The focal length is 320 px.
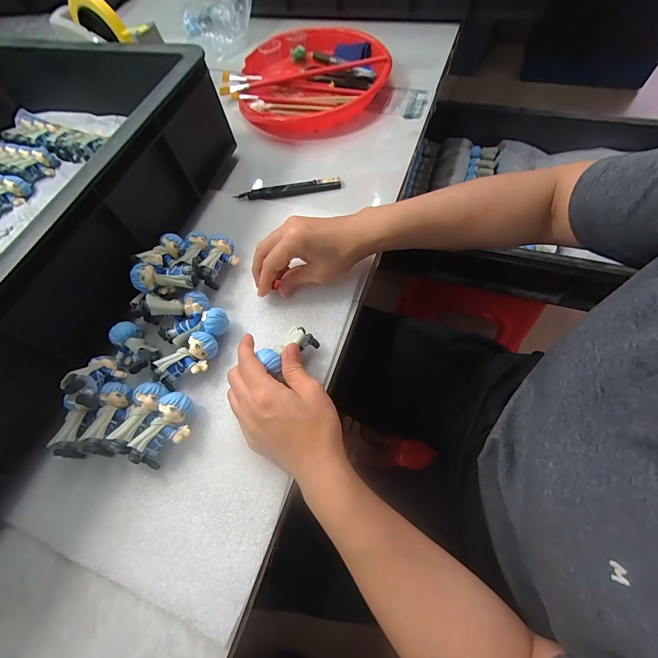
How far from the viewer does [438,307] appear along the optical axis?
78.2cm

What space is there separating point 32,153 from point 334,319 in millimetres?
523

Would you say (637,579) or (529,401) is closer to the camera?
(637,579)

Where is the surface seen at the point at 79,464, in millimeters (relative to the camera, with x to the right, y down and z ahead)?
(-221, 121, 282)

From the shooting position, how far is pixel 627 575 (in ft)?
0.518

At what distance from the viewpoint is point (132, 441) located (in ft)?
0.852

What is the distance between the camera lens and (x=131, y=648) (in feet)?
0.743

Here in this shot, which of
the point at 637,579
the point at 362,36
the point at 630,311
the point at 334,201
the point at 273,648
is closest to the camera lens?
the point at 637,579

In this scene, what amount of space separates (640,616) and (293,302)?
0.311 m

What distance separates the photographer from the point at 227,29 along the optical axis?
2.026 ft

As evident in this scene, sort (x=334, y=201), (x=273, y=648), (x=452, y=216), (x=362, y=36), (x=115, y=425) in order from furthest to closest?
1. (x=273, y=648)
2. (x=362, y=36)
3. (x=334, y=201)
4. (x=452, y=216)
5. (x=115, y=425)

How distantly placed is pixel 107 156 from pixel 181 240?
9.9 centimetres

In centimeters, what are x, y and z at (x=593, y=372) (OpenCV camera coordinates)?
(18.9, 3.1, 22.7)

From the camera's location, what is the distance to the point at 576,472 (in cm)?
21.6

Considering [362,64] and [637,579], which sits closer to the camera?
[637,579]

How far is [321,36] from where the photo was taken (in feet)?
1.856

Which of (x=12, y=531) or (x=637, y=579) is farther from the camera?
(x=12, y=531)

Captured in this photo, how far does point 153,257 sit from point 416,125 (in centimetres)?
40.6

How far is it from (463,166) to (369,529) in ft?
2.523

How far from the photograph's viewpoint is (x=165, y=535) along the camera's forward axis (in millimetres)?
252

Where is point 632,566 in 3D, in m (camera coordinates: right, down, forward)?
(0.149, 0.117, 0.156)

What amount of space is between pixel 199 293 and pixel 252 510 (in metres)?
0.209

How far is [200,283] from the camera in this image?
351 millimetres
